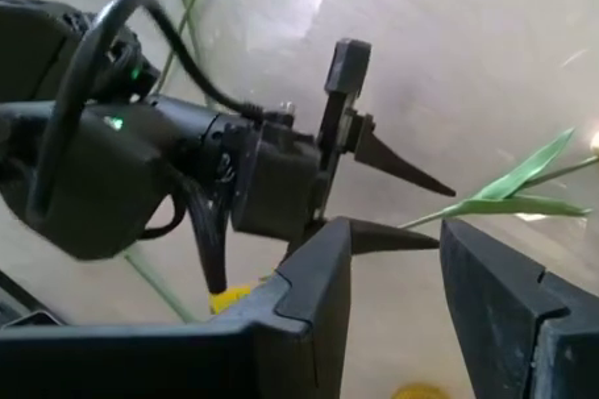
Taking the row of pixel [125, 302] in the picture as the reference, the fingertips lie above it.
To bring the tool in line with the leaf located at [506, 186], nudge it right.
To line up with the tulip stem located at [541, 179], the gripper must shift right.
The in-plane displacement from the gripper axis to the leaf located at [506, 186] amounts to 9 centimetres to the right and 7 centimetres down.
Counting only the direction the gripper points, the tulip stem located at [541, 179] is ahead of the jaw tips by 20 centimetres.
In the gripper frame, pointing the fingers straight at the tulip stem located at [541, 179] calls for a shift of 12 centimetres to the right and 7 centimetres down.
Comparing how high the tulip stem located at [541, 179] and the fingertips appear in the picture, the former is higher.
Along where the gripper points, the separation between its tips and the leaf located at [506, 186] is 19 centimetres.
